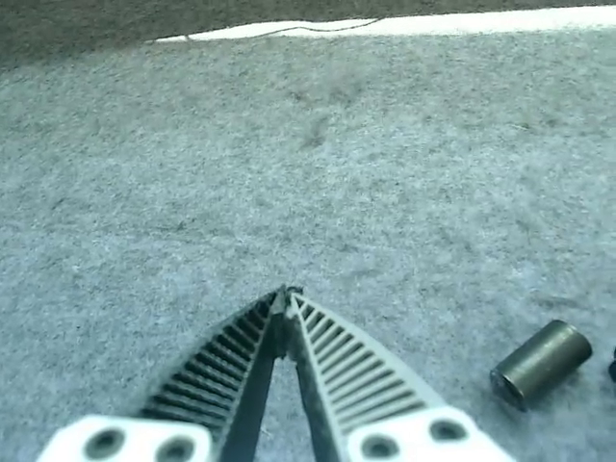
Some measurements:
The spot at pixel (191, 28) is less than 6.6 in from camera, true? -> no
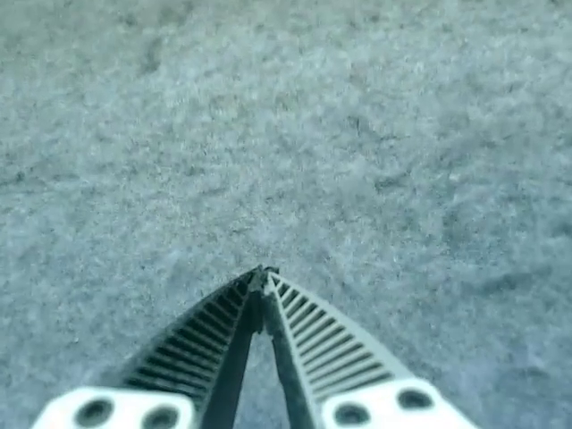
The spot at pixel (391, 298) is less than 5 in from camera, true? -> no
